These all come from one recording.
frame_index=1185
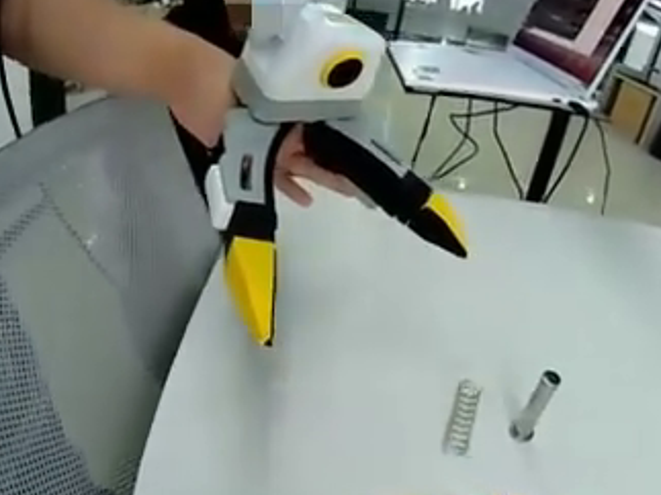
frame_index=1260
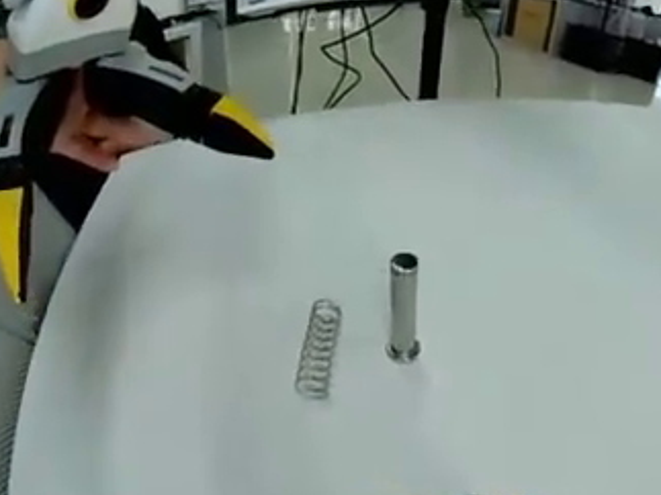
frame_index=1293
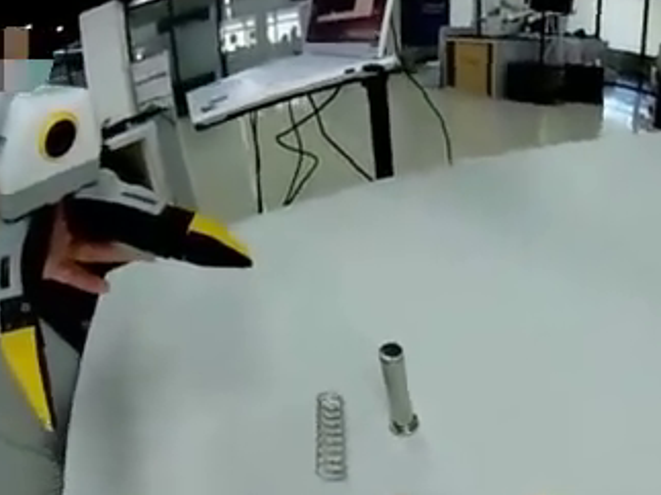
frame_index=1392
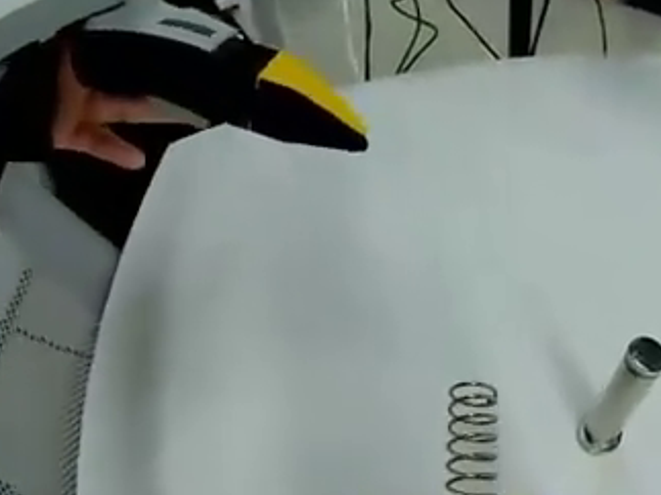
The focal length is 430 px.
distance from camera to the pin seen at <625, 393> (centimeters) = 9.2
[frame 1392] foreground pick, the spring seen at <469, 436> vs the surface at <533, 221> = spring seen at <469, 436>
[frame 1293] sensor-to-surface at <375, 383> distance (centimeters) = 25.8
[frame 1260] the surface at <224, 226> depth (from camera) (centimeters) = 32.2
